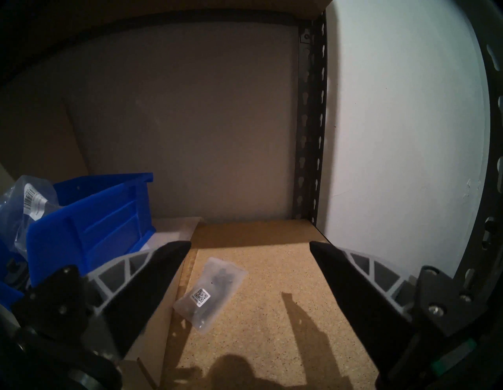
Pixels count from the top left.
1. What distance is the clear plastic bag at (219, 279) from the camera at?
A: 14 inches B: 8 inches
B
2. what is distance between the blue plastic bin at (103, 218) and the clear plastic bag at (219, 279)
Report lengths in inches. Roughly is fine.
5 inches
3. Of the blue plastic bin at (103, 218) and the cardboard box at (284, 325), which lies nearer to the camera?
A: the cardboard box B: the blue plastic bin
B
